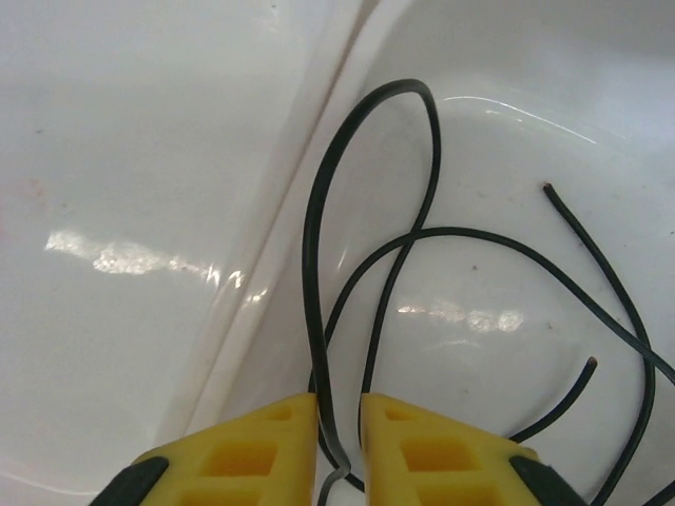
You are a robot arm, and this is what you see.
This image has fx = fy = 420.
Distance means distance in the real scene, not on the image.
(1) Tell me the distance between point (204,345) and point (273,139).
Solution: Approximately 7.9 centimetres.
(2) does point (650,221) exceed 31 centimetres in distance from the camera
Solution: Nope
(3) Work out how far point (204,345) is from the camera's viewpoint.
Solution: It's 15.1 centimetres away.
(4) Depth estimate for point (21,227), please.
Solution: Close to 15.1 centimetres.
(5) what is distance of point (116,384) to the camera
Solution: 15.5 centimetres or so.
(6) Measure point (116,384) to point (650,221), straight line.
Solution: That's roughly 20.8 centimetres.
